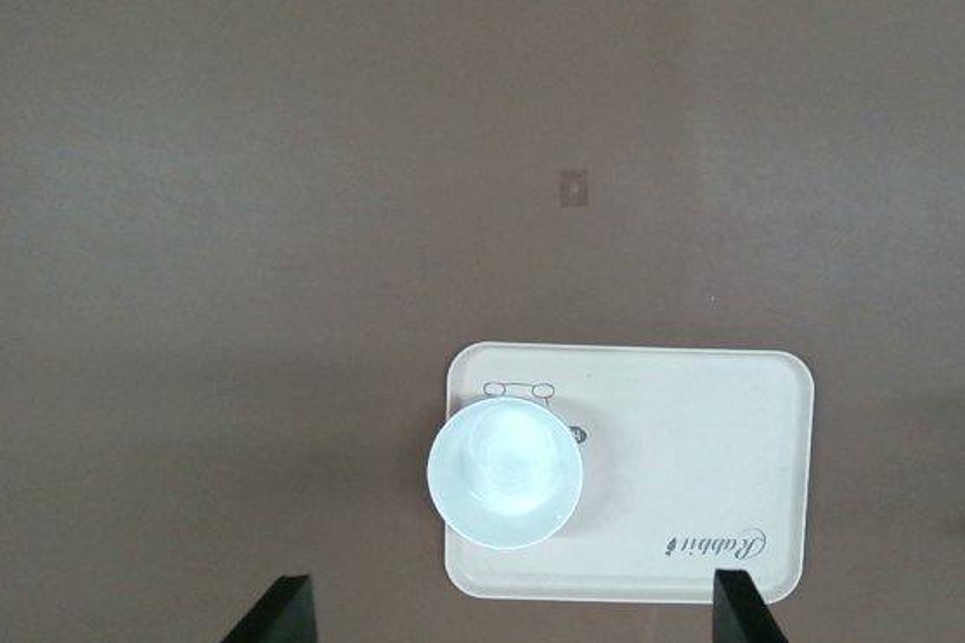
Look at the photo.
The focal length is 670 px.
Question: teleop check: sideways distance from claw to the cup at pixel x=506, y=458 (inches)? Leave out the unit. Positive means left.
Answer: +1.3

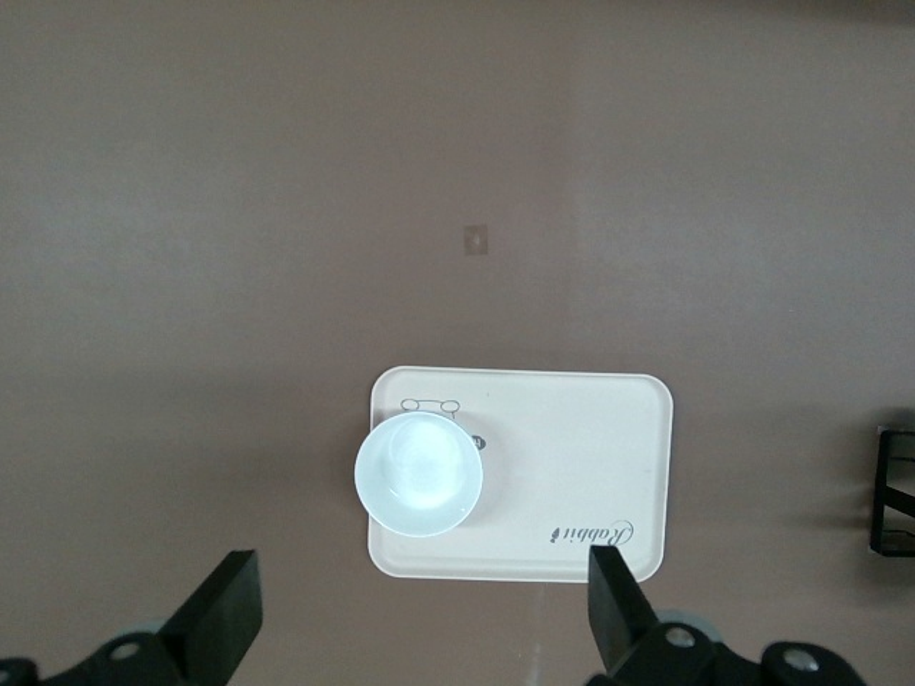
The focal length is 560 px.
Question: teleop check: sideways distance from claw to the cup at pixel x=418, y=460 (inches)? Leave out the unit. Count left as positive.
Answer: +1.3

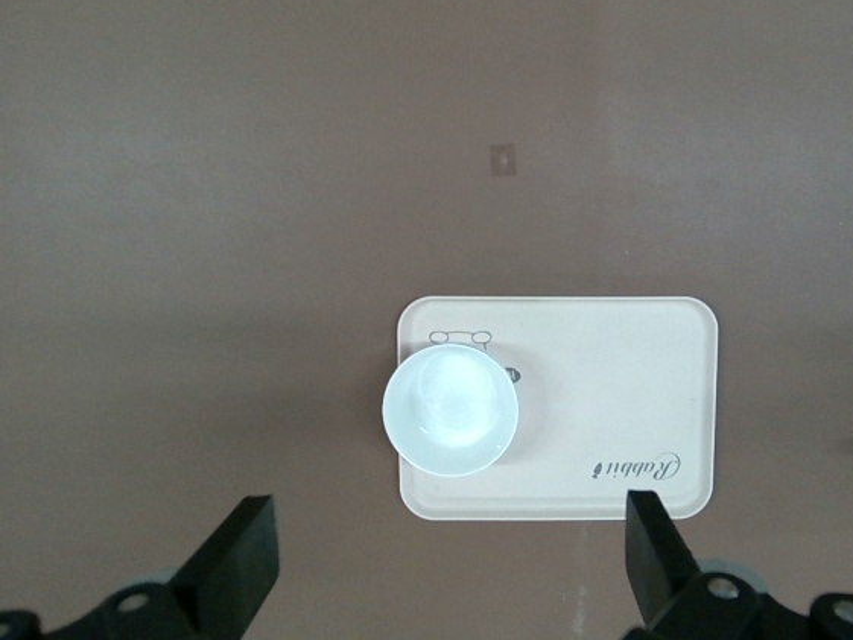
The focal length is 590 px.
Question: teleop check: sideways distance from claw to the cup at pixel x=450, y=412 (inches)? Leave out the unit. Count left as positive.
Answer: +1.1

